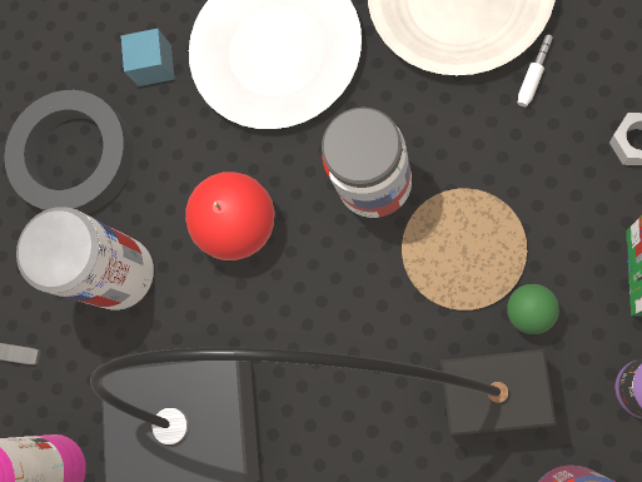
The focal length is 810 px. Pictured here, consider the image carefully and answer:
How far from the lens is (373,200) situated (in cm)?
63.9

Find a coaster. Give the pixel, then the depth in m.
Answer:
[464,249], 0.679 m

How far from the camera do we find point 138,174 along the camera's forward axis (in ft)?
2.446

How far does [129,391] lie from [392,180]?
27.3 cm

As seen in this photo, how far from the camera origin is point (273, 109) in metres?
0.725

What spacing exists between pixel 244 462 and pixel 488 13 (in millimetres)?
437

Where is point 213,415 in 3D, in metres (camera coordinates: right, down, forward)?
(-0.086, 0.138, 0.647)

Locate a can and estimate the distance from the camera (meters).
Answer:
(83, 259), 0.606 meters

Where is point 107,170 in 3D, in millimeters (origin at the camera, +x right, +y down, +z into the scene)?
(-190, -63, 725)

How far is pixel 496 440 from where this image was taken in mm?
650

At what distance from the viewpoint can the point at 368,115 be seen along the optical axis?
0.606m

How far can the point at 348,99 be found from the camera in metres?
0.727

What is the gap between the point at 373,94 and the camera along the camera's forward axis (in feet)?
2.374

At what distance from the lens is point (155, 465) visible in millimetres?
647
